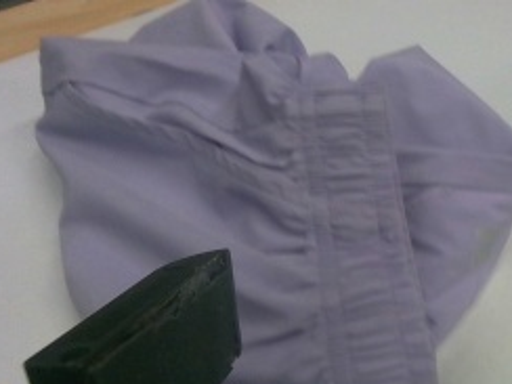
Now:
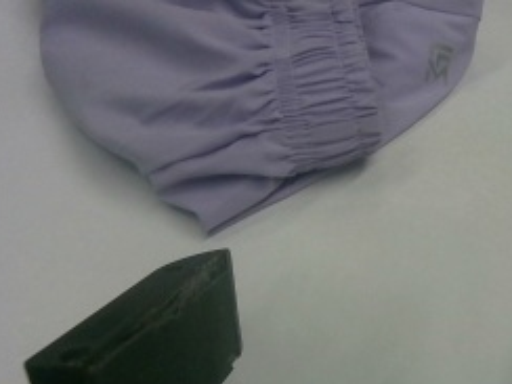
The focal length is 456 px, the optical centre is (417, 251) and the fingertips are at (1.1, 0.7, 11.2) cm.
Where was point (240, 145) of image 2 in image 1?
out of view
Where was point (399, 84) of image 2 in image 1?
[444, 280]
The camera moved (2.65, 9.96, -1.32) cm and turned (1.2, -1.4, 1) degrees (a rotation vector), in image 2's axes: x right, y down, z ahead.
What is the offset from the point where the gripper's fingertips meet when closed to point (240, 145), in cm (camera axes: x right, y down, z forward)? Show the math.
In image 1: out of view, so can't triangulate
Depth by eye ≈ 16.3 cm
Right of the camera = (x - centre x) · depth / focal length = (240 - 417) · 16.3 / 456 = -6.3 cm
Down from the camera = (y - centre y) · depth / focal length = (145 - 251) · 16.3 / 456 = -3.8 cm
Offset = (right, down, depth) - fingertips = (-6.3, -3.8, 16.3) - (1.1, 0.7, 11.2) = (-7.4, -4.5, 5.1) cm
Would closing now pinch that exact spot? no
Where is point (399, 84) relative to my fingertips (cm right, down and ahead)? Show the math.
In image 1: (444, 280)
Lens distortion: small
With the camera's turn undone = (444, 280) rotated by (-1.2, 1.4, -1) degrees = (456, 289)
Shift in y = 289 - 84 = 205 px
Pixels from centre = 289 - 251 = 38 px
Depth = (focal length · move down - pixels from centre · move ahead) / shift = (456 · 9.96 - 38 · (-1.32)) / 205 = (4541.76 - (-50.16)) / 205 = 4591.92 / 205 = 22.4 cm
Right of the camera = (x - centre x) · depth / focal length = (399 - 417) · 22.4 / 456 = -0.9 cm
Down from the camera = (y - centre y) · depth / focal length = (84 - 251) · 22.4 / 456 = -8.2 cm
Offset = (right, down, depth) - fingertips = (-0.9, -8.2, 22.4) - (1.1, 0.7, 11.2) = (-2.0, -8.9, 11.2) cm
Would closing now pinch that exact spot? no
